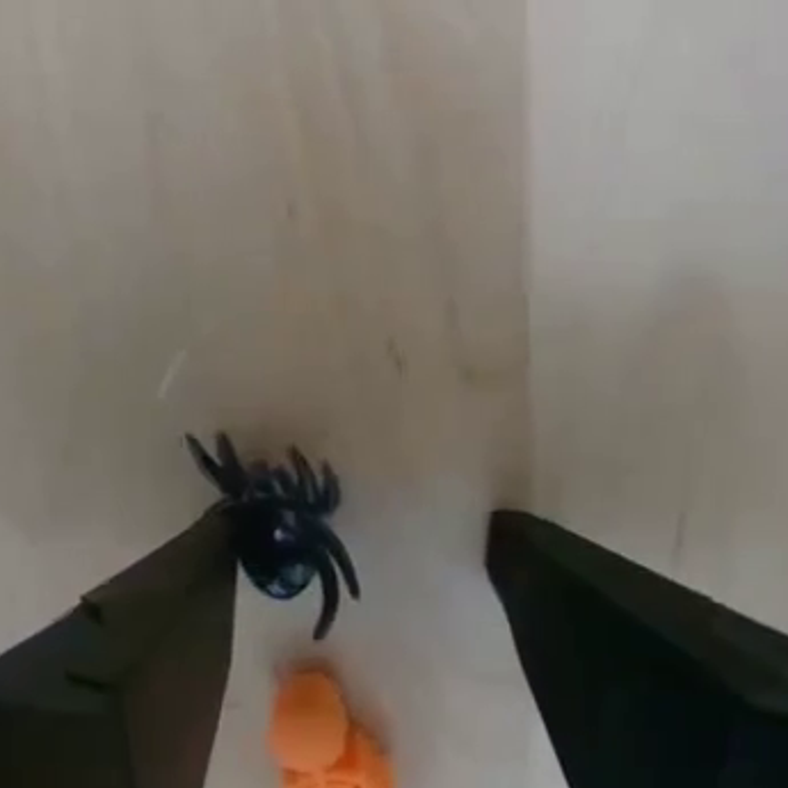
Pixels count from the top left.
Input: Is the black spider seen at (282, 524) on the left or right of the gripper as seen in the photo?
Output: Left
Input: To get the tool pointing straight at the tiny orange trinket seen at (327, 750), which way do I go and by how much?
Output: 6 mm to the left and 33 mm down
Input: Looking at this photo, what's the depth of the black spider seen at (282, 524)?
Output: 105 mm
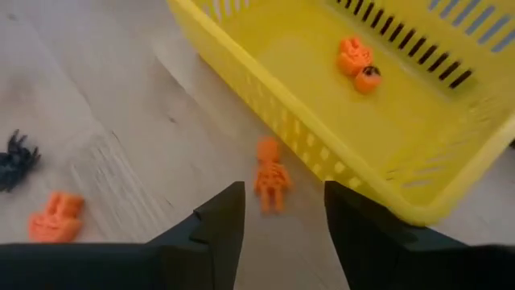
Input: Is the black spider seen at (16, 158) on the left or right of the gripper as seen in the photo?
Output: Left
Input: Looking at this photo, what's the depth of the black spider seen at (16, 158)?
Output: 132 mm
